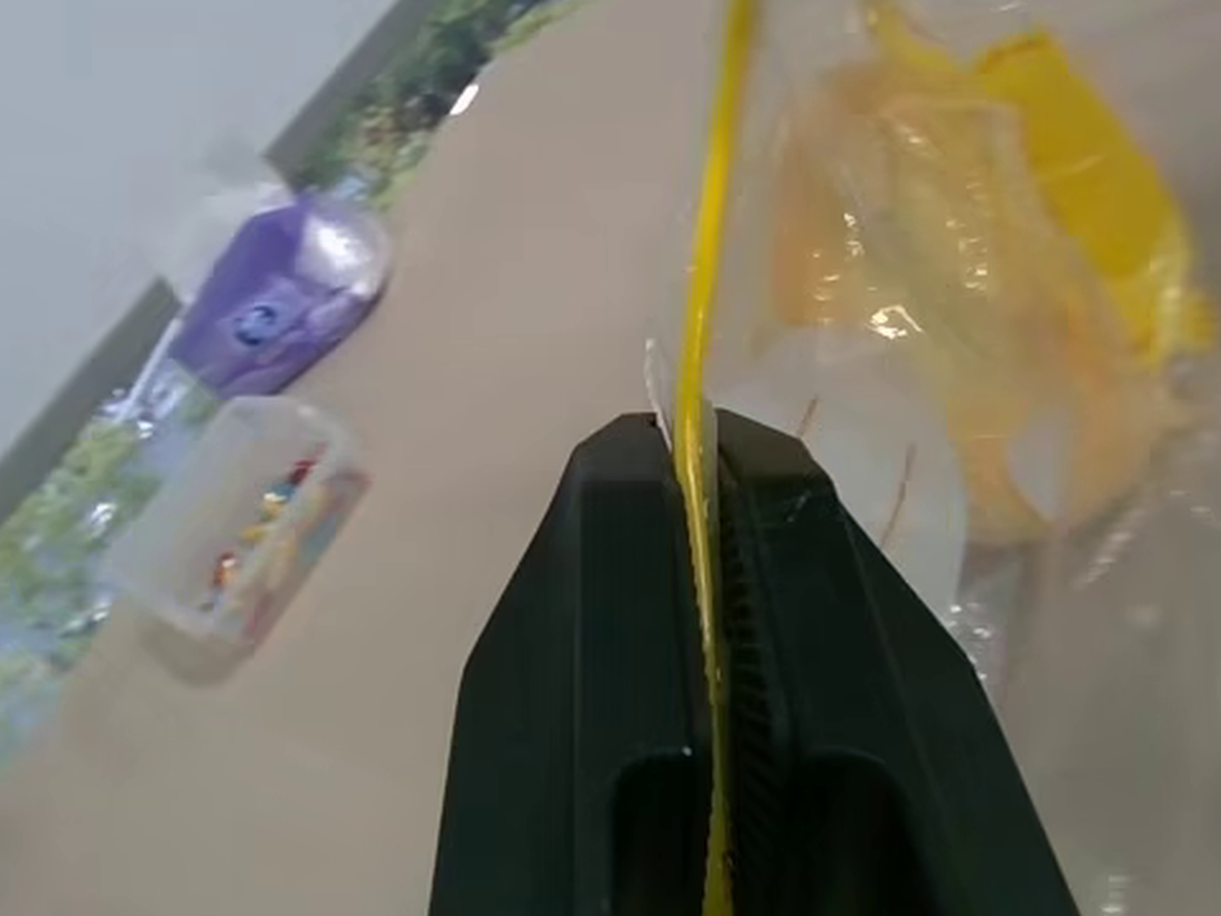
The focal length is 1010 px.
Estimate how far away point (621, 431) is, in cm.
8.6
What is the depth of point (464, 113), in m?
0.732
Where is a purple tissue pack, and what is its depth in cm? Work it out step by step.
Position in the image: (301, 276)
Edge pixels: (220, 396), (348, 203)
Span in pixels = √((348 − 220)² + (396 − 203)²) = 232 px
Physical span ≈ 13.6 cm
Distance from the camera = focal length × physical span / span in pixels = 1010 × 13.6 / 232 = 59.2 cm
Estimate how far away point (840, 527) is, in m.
0.073
